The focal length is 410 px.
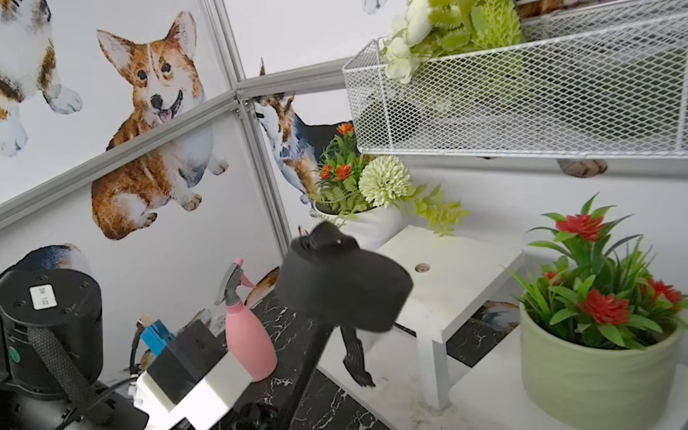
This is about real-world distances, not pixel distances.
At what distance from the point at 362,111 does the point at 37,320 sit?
0.46 meters

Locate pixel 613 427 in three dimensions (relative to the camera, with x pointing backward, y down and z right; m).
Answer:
(-0.366, 0.162, 0.212)

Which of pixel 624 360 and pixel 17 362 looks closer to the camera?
pixel 17 362

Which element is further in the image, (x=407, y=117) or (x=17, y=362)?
(x=407, y=117)

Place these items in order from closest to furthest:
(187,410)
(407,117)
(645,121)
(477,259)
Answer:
(187,410) → (645,121) → (477,259) → (407,117)

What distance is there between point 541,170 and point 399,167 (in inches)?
7.89

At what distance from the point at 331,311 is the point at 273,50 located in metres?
0.75

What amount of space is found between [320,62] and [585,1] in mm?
377

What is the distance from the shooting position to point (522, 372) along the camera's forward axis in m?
0.42

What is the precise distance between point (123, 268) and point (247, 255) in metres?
0.31

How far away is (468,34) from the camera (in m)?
0.45

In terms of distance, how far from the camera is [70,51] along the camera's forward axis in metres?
0.64

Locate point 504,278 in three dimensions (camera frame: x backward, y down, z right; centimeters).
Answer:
(-48.4, 6.8, 16.7)

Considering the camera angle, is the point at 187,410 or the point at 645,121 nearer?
the point at 187,410

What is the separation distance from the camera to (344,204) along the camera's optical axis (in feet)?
1.88

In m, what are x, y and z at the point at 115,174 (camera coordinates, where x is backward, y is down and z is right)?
(-0.708, -0.073, -0.434)

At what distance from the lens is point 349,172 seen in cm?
59.7

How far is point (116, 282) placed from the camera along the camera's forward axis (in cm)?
72.3

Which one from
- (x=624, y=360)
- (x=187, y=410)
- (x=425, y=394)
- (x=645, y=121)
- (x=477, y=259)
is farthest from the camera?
(x=425, y=394)

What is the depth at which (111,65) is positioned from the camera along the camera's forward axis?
691 millimetres

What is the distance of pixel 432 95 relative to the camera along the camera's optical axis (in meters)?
0.51

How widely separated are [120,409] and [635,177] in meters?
0.60

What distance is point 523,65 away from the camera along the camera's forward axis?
44.8cm
